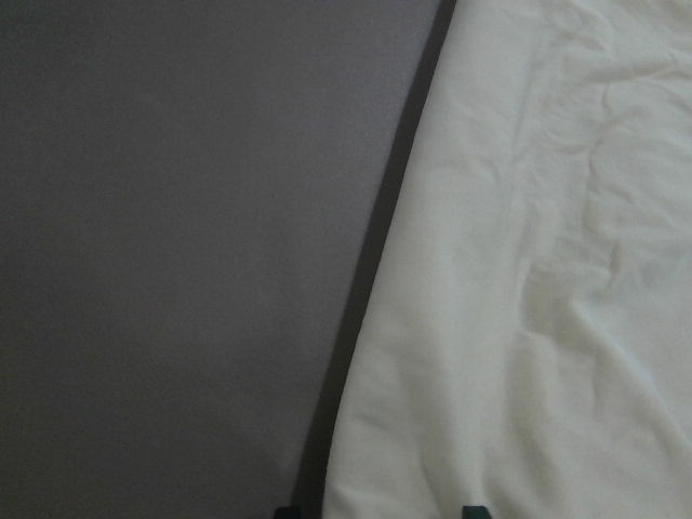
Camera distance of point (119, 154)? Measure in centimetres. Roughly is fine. 15 centimeters.
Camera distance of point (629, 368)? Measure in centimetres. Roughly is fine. 19 centimeters.
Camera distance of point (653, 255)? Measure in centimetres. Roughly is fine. 20 centimeters.
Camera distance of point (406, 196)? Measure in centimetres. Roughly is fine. 18 centimeters.
